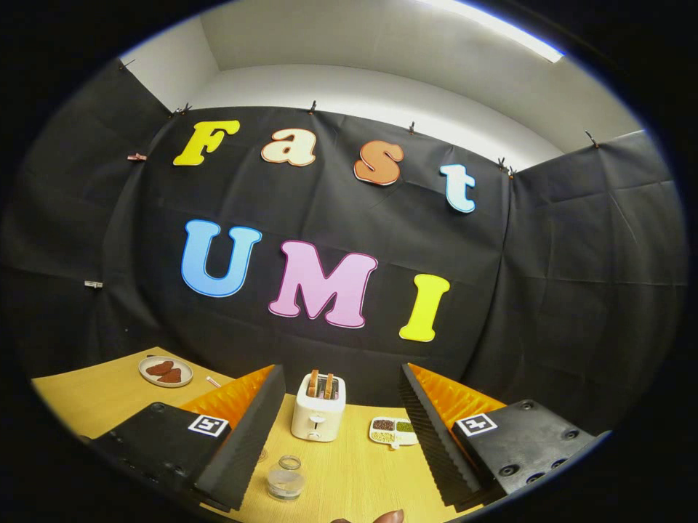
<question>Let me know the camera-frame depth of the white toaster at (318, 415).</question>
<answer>0.42 metres</answer>
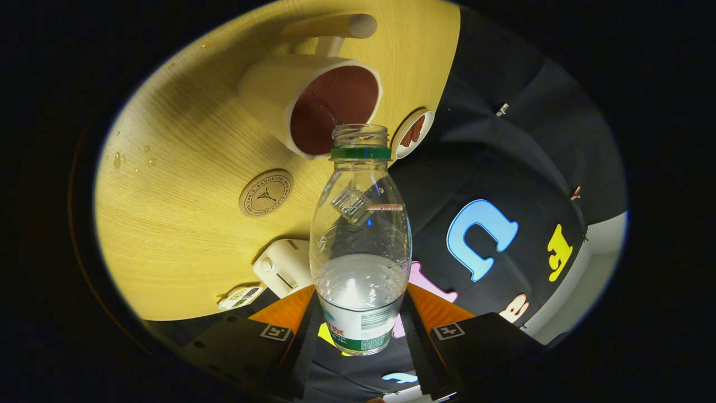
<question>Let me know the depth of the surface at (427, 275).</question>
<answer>0.61 metres</answer>
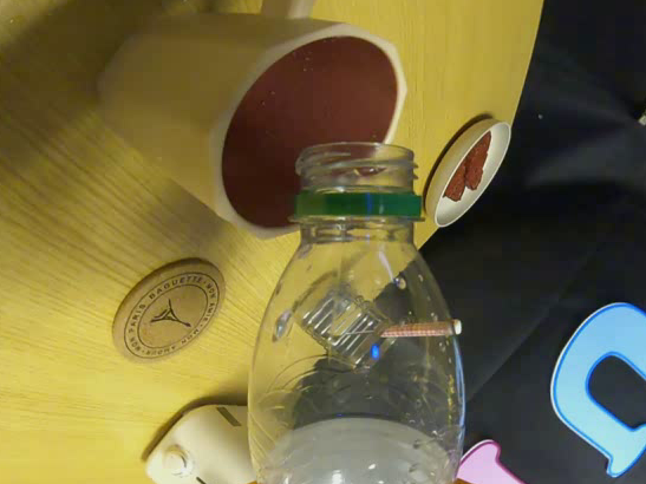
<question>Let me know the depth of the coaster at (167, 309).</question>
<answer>0.26 metres</answer>
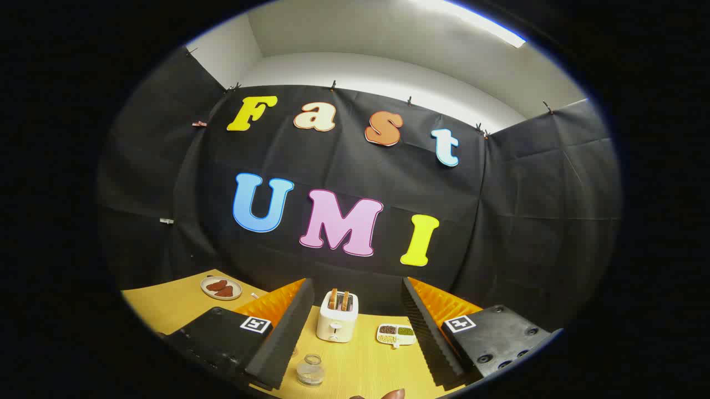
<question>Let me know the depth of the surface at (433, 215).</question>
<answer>0.83 metres</answer>
